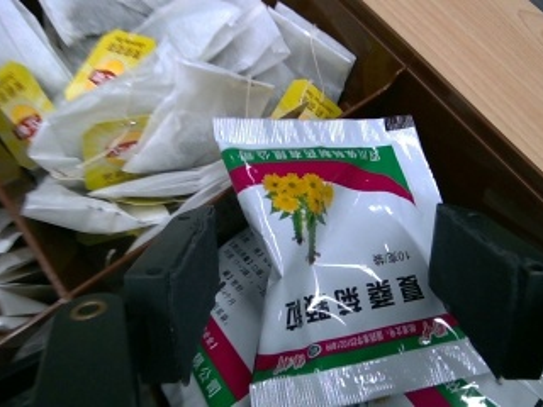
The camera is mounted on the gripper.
the white sachet @ (341, 246) distance to camera (centimeters) ... 10
the tray wall @ (462, 161) camera depth (centimeters) ... 13
closer to camera (pixel (501, 124) vs pixel (333, 280)) ... pixel (333, 280)
pixel (430, 216) camera distance (centimeters) ... 11
distance camera to pixel (448, 272) (centimeters) ... 8
